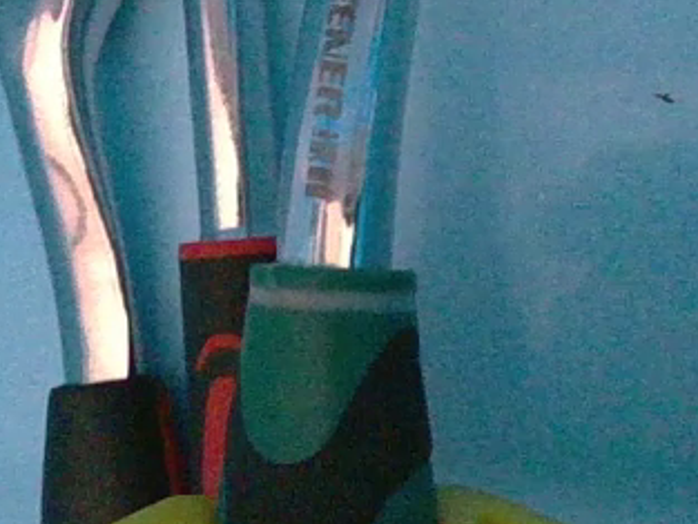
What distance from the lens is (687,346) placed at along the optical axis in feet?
0.354

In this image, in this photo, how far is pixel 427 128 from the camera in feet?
0.379

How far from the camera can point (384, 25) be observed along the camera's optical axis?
88 mm

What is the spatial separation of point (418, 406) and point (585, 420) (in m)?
0.041

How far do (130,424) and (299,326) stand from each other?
0.049 m

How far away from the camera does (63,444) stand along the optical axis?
115 millimetres

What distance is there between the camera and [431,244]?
0.116 m

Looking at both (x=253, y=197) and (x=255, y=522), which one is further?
(x=253, y=197)

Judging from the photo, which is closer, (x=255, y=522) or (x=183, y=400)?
(x=255, y=522)

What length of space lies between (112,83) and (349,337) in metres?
0.072

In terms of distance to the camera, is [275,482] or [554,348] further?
[554,348]

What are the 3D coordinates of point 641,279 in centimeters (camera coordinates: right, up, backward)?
(3.6, -0.2, -10.9)

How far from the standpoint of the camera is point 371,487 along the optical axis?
76 millimetres

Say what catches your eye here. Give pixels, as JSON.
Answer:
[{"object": "ratchet wrench", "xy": [357, 121]}]

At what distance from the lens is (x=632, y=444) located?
11.1 cm

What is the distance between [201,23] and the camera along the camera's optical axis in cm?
11.0

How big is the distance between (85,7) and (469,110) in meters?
0.054

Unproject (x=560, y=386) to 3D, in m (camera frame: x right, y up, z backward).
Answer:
(0.027, -0.016, -0.112)
